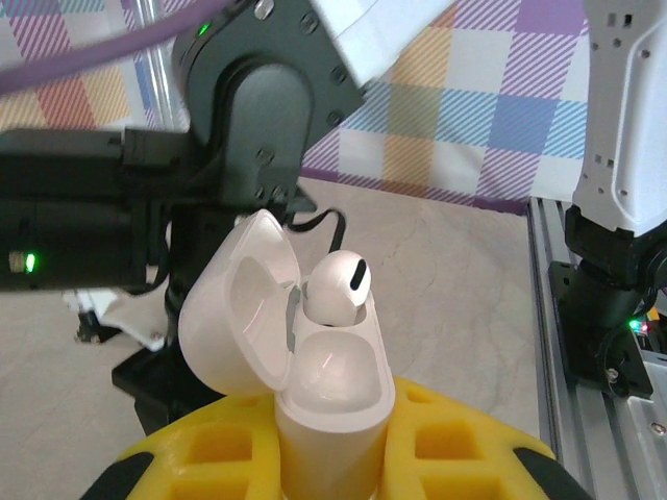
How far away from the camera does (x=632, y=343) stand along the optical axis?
40.8 centimetres

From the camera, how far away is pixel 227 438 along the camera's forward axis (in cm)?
6.7

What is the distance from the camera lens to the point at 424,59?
0.660 meters

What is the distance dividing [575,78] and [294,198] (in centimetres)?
62.3

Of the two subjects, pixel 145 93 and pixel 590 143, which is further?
pixel 145 93

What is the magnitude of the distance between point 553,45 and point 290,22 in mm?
605

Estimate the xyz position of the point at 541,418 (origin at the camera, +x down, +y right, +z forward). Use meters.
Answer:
(0.143, 0.183, 0.347)

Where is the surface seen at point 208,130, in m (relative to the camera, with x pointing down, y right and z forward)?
(-0.046, -0.045, 0.154)

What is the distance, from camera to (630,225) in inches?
13.16

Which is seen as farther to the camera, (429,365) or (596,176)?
(429,365)

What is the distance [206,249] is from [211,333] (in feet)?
0.437

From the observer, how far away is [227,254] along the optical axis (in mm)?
73

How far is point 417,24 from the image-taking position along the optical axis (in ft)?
0.562

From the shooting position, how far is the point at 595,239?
1.223ft

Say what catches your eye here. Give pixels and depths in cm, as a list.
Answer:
- open case (334, 390): 7.0 cm

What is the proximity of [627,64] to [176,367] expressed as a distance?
33.8 cm

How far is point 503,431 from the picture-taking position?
0.064 m

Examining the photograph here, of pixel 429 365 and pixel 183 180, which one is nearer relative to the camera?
pixel 183 180
